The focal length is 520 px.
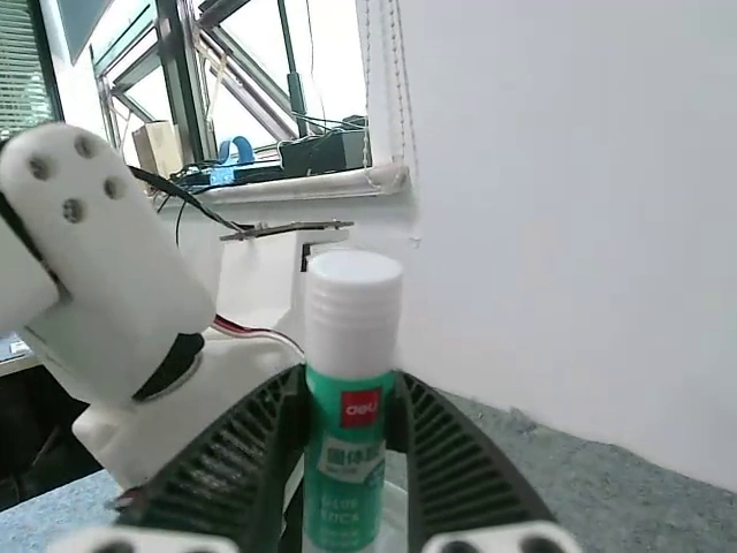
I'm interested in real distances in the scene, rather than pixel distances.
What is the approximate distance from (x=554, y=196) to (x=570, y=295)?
3.55 inches

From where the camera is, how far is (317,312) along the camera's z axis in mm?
114

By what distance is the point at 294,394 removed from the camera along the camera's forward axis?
0.115 meters

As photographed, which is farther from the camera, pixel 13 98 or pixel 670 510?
pixel 13 98

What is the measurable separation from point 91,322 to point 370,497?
83 millimetres

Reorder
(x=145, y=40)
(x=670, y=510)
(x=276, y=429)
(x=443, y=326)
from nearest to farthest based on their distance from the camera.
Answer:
(x=276, y=429) < (x=670, y=510) < (x=443, y=326) < (x=145, y=40)

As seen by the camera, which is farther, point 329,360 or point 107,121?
point 107,121

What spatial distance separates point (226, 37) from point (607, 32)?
119.1cm

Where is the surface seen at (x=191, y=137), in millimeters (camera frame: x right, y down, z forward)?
(-509, -378, 1412)

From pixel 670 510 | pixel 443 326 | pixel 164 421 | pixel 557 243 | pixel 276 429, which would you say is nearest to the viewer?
pixel 276 429

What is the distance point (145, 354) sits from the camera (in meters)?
0.140

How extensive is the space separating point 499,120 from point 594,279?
17.2cm

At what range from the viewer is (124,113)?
2.018m

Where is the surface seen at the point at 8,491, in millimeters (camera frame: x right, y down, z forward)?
(-998, 576, 1386)

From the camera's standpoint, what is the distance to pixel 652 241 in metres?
0.406

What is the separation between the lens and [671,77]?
1.227 ft

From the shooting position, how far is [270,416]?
108mm

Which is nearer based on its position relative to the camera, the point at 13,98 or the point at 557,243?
the point at 557,243

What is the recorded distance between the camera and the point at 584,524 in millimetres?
390

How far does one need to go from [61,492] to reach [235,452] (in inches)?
21.59

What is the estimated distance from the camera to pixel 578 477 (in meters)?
0.442

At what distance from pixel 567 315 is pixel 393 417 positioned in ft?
1.294

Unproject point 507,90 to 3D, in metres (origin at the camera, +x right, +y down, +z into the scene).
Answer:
(0.118, -0.172, 0.479)
